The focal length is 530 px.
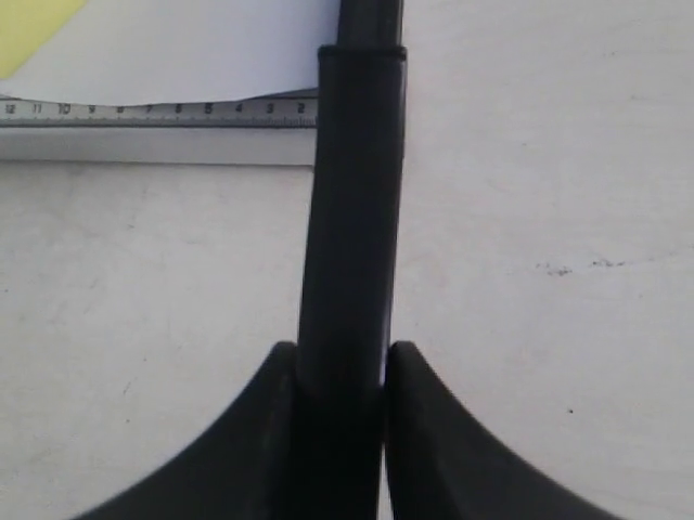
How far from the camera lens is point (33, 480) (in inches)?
7.81

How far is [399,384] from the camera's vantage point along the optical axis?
99 millimetres

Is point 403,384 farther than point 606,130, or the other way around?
point 606,130

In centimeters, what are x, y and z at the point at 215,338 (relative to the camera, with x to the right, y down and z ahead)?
(-4.6, 4.0, 19.7)

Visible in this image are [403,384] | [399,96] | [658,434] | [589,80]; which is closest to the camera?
[403,384]

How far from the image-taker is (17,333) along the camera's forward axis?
0.21 meters

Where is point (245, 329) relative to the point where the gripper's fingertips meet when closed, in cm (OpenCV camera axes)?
(-3.5, 0.2, 7.5)

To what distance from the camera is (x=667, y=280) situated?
0.18 m

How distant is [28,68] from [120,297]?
0.283 feet

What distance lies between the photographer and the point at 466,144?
7.71 inches

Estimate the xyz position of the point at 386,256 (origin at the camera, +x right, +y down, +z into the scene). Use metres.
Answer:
(0.009, 0.005, 0.111)

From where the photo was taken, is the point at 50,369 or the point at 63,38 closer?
the point at 63,38

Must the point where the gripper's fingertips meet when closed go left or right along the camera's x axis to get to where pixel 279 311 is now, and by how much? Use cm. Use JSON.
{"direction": "left", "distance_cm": 2.3}

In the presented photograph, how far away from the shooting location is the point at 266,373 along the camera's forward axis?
0.328 ft

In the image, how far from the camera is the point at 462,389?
0.18 m

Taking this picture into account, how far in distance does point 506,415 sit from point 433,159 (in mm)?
91

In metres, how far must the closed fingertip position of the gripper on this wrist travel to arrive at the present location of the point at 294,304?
0.08

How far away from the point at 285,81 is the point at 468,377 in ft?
0.38

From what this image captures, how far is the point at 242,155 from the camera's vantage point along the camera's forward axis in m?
0.19

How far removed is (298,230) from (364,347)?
0.327 feet

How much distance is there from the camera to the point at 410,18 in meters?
0.21

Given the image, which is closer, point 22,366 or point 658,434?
point 658,434

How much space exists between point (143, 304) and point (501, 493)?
16.7cm

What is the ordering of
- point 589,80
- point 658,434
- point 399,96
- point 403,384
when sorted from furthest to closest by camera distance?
1. point 589,80
2. point 658,434
3. point 399,96
4. point 403,384

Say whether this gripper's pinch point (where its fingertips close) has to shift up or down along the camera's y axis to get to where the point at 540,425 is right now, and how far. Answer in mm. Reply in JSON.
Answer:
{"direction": "down", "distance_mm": 29}

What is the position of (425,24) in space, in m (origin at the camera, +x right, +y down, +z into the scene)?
(0.032, -0.079, 0.207)

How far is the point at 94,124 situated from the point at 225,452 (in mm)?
139
